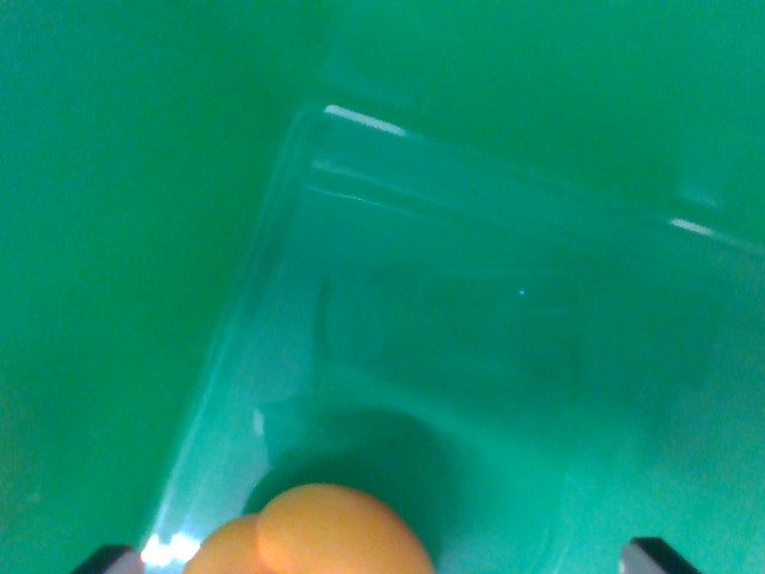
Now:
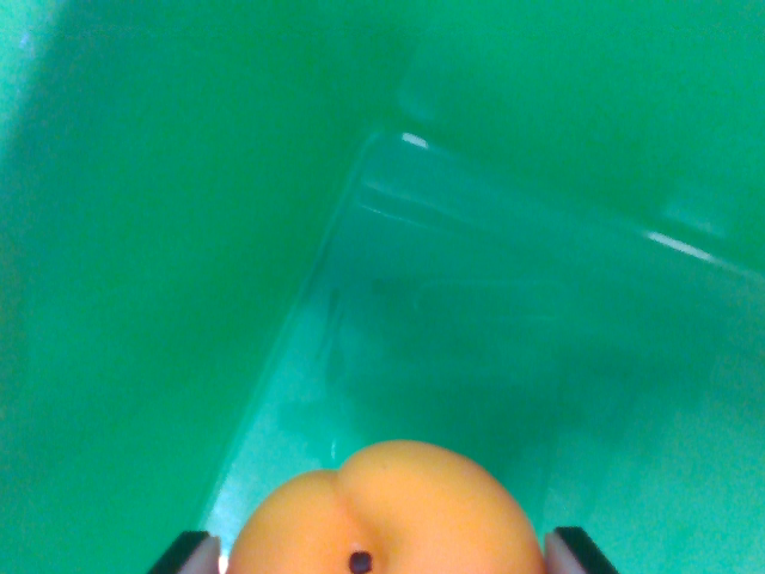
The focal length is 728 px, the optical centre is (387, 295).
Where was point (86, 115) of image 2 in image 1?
out of view
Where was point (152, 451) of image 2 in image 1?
[62, 466]
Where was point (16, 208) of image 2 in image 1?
out of view
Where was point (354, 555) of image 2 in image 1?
out of view
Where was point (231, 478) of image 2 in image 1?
[173, 490]
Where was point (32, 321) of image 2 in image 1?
out of view
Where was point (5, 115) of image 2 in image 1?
out of view
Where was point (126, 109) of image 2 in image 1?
out of view
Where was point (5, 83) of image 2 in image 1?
out of view
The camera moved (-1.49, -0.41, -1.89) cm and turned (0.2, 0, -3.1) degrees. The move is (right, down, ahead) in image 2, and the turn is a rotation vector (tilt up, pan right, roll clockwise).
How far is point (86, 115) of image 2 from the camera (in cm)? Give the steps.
Same point in image 1: out of view, so can't triangulate
Estimated depth ≈ 10.6 cm
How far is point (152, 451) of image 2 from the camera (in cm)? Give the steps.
Same point in image 1: (62, 466)
Lens distortion: small
With the camera's turn undone = (62, 466) rotated by (-0.2, 0, 3.1) degrees = (53, 451)
Parallax in x = 53 - 152 = -99 px
Pixels from centre = 53 - 387 = -334 px
Depth = (focal length × move right - pixels from centre × move ahead) / parallax = (728 × (-1.49) - (-334) × (-1.89)) / (-99) = (-1084.72 - 631.26) / (-99) = -1715.98 / (-99) = 17.3 cm
